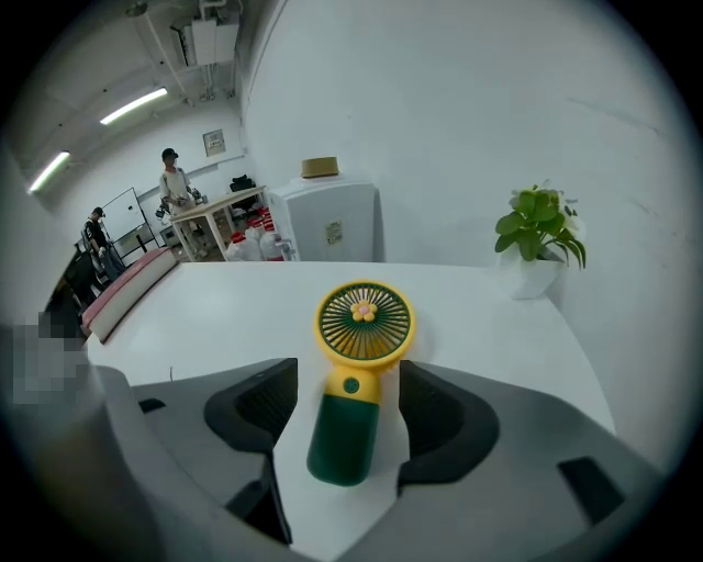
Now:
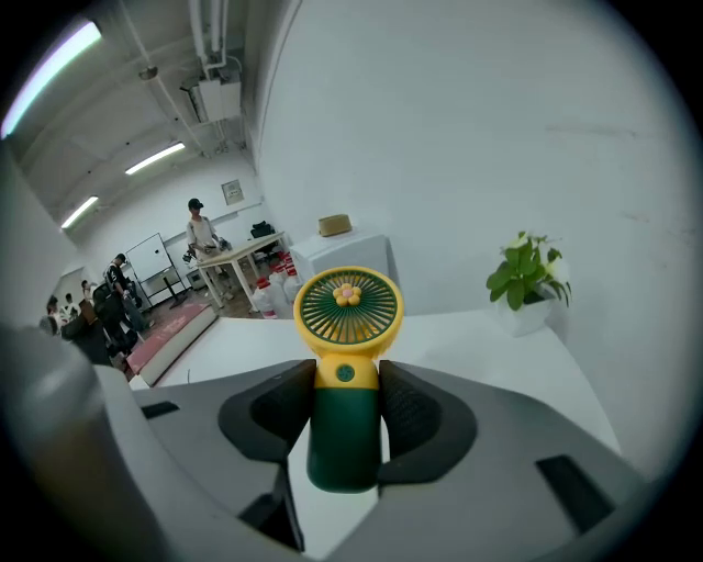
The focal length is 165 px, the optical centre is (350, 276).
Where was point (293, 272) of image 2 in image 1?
[271, 227]
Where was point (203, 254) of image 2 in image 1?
[177, 207]
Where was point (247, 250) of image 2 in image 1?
[223, 203]
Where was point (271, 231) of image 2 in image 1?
[252, 185]
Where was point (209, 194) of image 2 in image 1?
[188, 145]
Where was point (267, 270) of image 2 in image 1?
[244, 226]
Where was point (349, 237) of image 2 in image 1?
[334, 181]
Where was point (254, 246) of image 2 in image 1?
[231, 199]
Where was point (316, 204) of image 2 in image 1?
[302, 152]
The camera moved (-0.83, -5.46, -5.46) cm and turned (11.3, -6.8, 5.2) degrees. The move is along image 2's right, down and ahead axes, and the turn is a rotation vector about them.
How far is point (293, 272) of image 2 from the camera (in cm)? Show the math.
Match in image 1: (271, 227)
Lens distortion: small
Corrected for the turn = (271, 227) rotated by (-11.3, 6.8, -5.2) degrees = (294, 268)
Shift in y = 268 - 272 = -4 px, too small to triangulate
Depth by eye ≈ 148.6 cm
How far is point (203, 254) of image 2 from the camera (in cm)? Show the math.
Match in image 1: (177, 207)
Lens distortion: too large to triangulate
Depth by eye ≈ 213.7 cm
